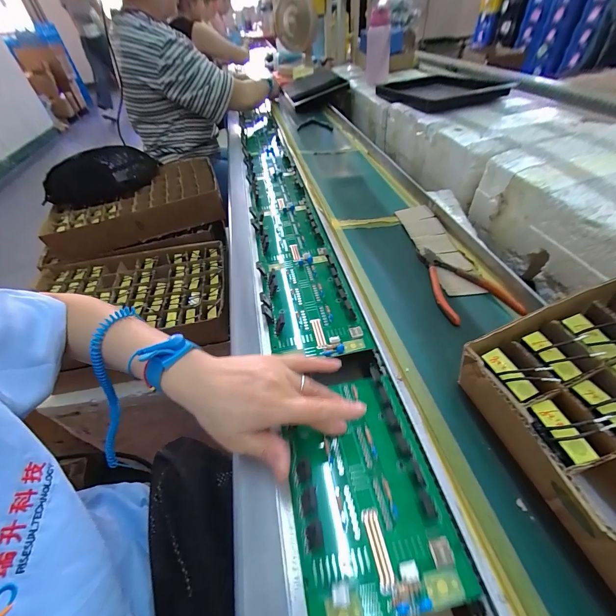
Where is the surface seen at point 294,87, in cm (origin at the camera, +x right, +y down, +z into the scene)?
(-6.4, -100.6, 134.7)

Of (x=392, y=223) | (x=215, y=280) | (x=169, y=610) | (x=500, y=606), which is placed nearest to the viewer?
(x=500, y=606)

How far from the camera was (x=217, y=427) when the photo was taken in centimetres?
24.0

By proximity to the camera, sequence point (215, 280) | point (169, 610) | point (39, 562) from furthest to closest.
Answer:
1. point (215, 280)
2. point (169, 610)
3. point (39, 562)

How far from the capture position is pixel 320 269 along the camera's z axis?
1.550ft

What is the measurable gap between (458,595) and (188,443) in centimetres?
30.5

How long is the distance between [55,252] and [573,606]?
97.2 centimetres

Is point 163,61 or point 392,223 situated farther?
point 163,61

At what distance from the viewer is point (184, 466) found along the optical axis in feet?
1.120

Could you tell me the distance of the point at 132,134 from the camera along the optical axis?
45.55 inches

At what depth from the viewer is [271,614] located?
0.199 metres

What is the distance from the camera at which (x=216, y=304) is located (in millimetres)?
559

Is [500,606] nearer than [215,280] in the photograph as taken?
Yes

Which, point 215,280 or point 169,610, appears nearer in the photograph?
point 169,610

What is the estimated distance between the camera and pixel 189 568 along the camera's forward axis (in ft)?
0.945

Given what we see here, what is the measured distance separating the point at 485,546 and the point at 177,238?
766 millimetres

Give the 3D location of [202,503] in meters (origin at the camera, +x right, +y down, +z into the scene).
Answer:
(-0.112, 0.209, 0.316)

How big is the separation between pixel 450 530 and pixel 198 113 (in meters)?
1.264

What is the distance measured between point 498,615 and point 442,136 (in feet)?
2.496

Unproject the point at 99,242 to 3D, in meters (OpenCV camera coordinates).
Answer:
(-0.484, -0.152, 0.686)

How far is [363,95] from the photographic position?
3.363ft

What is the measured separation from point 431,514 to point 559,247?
43.7cm

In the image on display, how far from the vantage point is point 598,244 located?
0.395 meters
